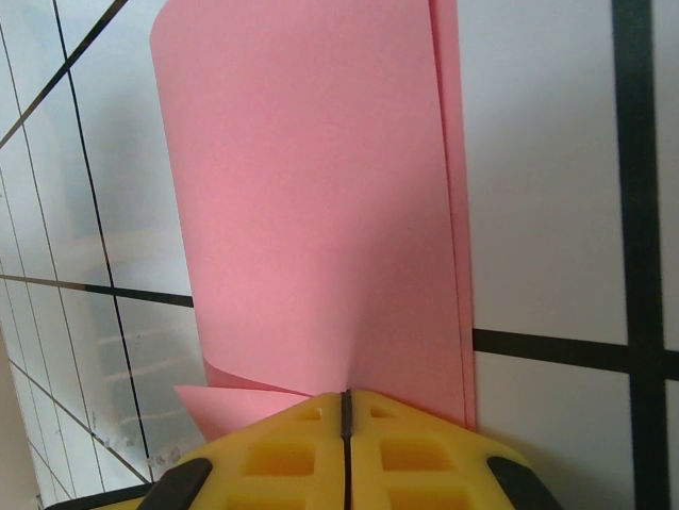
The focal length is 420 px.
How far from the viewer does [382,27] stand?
72mm

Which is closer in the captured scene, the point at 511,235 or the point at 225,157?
the point at 511,235

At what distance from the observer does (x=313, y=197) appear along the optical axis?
0.091 m

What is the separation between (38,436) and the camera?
435 millimetres

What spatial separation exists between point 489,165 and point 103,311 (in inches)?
8.03

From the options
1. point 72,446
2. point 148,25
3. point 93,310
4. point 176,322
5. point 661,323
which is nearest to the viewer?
point 661,323

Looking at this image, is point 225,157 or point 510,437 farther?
point 225,157

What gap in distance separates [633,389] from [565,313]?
13mm

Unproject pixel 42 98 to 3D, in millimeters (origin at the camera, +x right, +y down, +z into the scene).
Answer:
(-153, -80, 215)

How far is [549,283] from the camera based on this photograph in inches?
2.41

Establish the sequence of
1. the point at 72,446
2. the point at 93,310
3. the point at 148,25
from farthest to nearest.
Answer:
the point at 72,446
the point at 93,310
the point at 148,25

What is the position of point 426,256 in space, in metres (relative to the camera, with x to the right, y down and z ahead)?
(0.015, 0.000, 0.074)

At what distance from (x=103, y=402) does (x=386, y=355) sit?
22.2 centimetres

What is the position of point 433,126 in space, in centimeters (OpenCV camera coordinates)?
(1.5, -2.1, 6.9)

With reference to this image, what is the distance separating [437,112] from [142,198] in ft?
0.400

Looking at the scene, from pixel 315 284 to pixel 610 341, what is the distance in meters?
0.058

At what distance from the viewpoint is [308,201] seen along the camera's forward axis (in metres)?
0.092

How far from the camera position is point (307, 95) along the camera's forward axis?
0.285 ft

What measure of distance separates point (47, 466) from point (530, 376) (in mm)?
538

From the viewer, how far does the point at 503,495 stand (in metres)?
0.054

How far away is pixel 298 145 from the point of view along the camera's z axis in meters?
0.091

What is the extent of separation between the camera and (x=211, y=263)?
12.6 centimetres

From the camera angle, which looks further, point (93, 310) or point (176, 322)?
point (93, 310)
